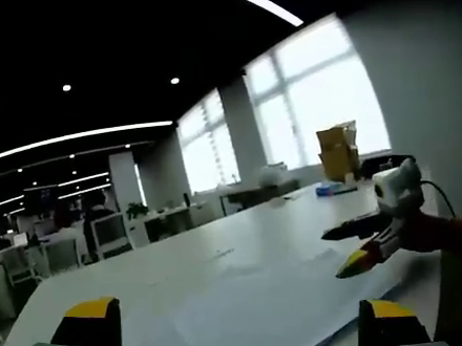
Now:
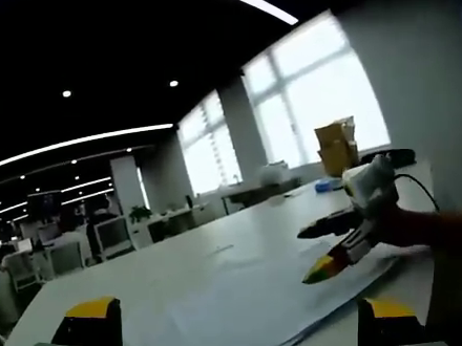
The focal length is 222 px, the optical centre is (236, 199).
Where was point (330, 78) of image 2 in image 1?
[332, 80]
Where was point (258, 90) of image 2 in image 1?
[260, 90]
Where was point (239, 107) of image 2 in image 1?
[240, 106]
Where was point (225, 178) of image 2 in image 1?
[223, 177]
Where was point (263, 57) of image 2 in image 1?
[265, 57]
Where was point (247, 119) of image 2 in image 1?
[247, 118]
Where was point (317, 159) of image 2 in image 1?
[317, 162]
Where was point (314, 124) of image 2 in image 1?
[315, 127]
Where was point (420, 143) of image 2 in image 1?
[421, 149]
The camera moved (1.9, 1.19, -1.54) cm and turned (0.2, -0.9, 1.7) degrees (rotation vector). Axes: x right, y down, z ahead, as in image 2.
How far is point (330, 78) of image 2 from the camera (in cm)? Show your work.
Same point in image 1: (332, 80)
Lens distortion: too large to triangulate
Estimated depth ≈ 215.3 cm
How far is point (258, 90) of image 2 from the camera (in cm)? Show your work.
Same point in image 1: (260, 90)
Lens distortion: too large to triangulate
Estimated depth ≈ 294.2 cm
